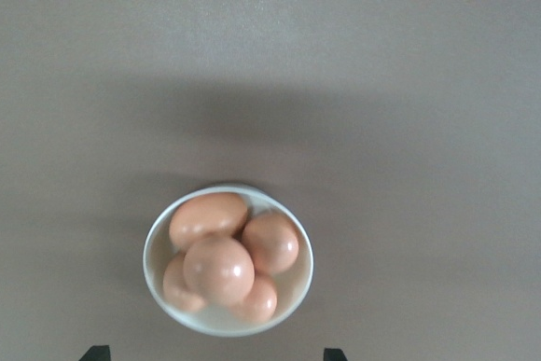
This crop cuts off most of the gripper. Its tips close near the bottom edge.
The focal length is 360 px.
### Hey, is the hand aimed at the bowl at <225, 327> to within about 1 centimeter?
nope

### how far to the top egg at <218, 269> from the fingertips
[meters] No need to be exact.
about 0.07 meters

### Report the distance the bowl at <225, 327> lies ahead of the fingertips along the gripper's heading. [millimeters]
about 111 millimeters

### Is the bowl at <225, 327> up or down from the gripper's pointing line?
down

